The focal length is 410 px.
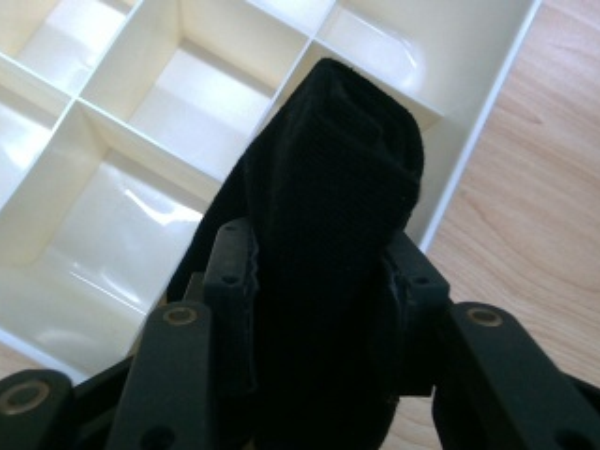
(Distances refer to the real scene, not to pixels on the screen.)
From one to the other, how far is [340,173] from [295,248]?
1.7 cm

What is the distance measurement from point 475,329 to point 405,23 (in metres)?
0.179

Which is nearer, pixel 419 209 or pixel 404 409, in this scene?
pixel 419 209

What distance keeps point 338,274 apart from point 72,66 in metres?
0.167

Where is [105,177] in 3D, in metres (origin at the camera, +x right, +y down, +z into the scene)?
(-0.085, -0.021, 0.172)

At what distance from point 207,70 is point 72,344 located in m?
0.133

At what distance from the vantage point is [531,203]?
214 millimetres

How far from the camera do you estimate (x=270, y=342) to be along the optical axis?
0.084 meters

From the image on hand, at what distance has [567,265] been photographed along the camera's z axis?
21.3 centimetres

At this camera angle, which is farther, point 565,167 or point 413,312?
point 565,167

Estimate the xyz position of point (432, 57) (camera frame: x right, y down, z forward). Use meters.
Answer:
(0.064, -0.082, 0.204)

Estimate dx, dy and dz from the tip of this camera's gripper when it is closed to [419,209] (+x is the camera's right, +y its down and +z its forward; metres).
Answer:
(0.035, -0.011, 0.014)

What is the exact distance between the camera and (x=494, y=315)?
2.84 inches

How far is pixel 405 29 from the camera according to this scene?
0.206 metres

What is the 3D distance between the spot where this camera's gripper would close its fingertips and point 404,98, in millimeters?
78

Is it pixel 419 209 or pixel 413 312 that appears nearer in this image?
pixel 413 312

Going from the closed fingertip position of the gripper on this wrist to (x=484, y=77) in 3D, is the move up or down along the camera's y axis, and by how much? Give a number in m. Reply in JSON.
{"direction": "up", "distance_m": 0.055}

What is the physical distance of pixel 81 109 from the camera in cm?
13.4

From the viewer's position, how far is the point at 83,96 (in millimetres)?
131

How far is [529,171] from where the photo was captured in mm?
217

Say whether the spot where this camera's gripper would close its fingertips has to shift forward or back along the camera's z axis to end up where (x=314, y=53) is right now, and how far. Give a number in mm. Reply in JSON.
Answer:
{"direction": "forward", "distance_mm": 40}

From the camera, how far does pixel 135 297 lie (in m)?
0.168

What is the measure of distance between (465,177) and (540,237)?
0.160ft

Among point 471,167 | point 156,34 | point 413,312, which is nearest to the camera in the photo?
point 413,312

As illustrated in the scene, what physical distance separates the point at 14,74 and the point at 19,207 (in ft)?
0.164

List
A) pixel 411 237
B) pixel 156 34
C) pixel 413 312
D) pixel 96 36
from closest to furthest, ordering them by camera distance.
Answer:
pixel 413 312, pixel 411 237, pixel 156 34, pixel 96 36

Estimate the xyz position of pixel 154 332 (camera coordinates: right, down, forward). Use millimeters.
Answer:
(-23, 17, 64)
